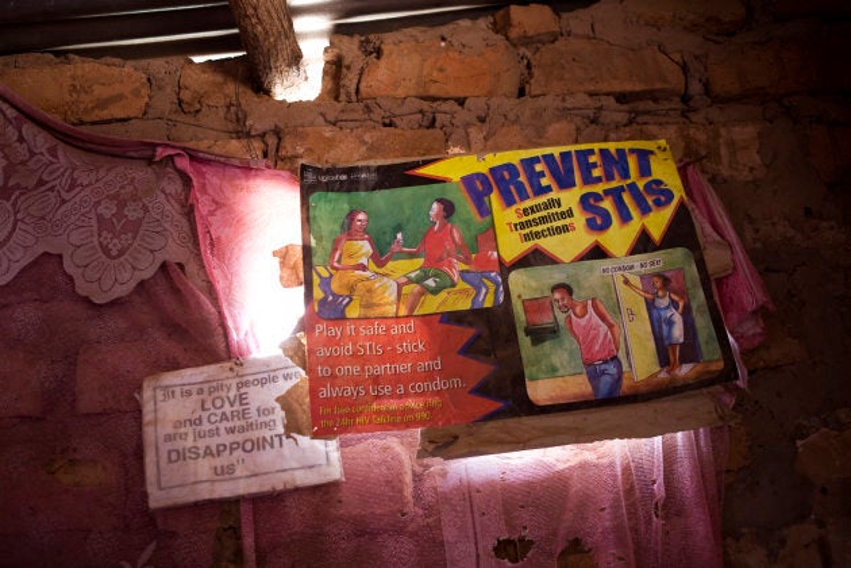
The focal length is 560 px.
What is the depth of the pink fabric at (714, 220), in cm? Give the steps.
Edges: (694, 163), (751, 349)
True size ≈ 41.6 cm
Size in the image = sqrt((751 - 694)^2 + (349 - 163)^2) = 195 px
Distance = focal length * true size / size in the image = 560 * 41.6 / 195 = 119.5 cm
